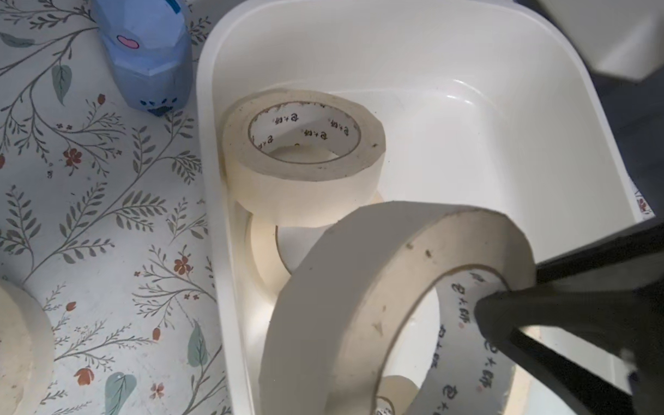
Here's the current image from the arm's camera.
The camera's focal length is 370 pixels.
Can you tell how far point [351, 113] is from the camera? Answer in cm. 29.7
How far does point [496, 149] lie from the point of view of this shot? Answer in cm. 40.5
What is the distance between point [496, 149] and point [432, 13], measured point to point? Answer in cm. 15.1
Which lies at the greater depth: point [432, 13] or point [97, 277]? point [432, 13]
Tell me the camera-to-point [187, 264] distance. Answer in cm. 27.4
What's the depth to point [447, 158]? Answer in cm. 38.0
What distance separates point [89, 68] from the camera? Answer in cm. 29.2
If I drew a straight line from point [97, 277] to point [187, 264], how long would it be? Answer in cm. 6.4
